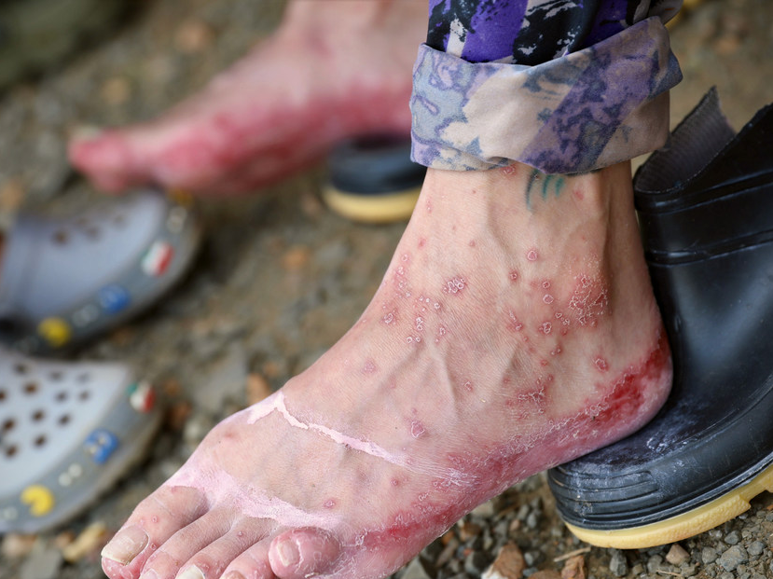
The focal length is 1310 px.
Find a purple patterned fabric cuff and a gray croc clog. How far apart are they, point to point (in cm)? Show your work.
Purple patterned fabric cuff: at (546, 105), depth ≈ 47.5 cm
Gray croc clog: at (83, 271), depth ≈ 78.7 cm
Offset across the image ≈ 24.4 cm
Depth offset = 78.7 − 47.5 = 31.2 cm
Distance = √(offset across the image² + depth offset²) = √(24.4² + 31.2²) = 39.6 cm
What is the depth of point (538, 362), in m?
0.519
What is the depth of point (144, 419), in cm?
68.3
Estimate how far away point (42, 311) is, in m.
0.783
